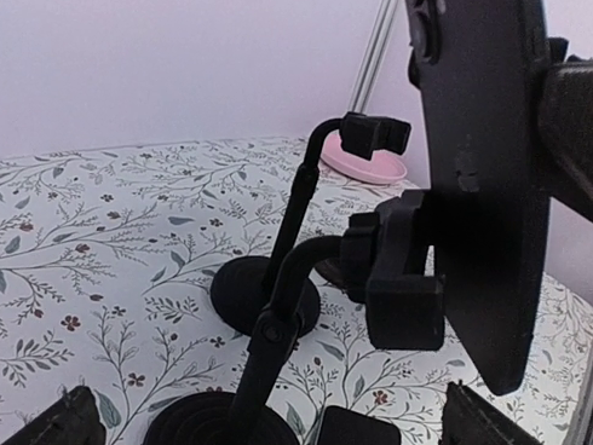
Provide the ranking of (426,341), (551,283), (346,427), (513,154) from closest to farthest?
(513,154), (426,341), (346,427), (551,283)

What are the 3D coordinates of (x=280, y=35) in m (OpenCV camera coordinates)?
(-0.027, -0.342, 0.703)

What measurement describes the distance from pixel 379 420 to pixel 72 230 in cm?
36.2

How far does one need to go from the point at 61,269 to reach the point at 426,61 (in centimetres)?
36.8

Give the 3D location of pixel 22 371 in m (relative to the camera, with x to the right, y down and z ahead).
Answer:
(-0.204, 0.116, 0.250)

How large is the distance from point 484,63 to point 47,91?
1.844 ft

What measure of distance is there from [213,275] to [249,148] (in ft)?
1.245

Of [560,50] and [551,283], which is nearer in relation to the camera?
[560,50]

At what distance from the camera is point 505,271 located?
10.8 centimetres

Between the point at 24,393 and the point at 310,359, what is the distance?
0.242 metres

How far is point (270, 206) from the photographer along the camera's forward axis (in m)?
0.582

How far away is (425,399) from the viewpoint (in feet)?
1.160

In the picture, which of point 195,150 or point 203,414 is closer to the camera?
point 203,414

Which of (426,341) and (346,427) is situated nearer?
(426,341)

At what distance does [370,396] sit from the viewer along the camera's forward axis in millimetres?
342

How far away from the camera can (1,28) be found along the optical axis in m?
0.381

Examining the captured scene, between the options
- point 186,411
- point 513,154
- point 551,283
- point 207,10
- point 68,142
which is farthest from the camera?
point 551,283

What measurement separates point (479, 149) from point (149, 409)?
27.5 cm

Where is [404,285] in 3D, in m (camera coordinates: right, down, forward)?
(0.034, 0.020, 0.126)

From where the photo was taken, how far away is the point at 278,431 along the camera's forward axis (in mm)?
279

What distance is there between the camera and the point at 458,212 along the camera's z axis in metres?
0.138

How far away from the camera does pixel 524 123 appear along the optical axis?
0.082 metres

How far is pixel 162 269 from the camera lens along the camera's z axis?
0.403 meters
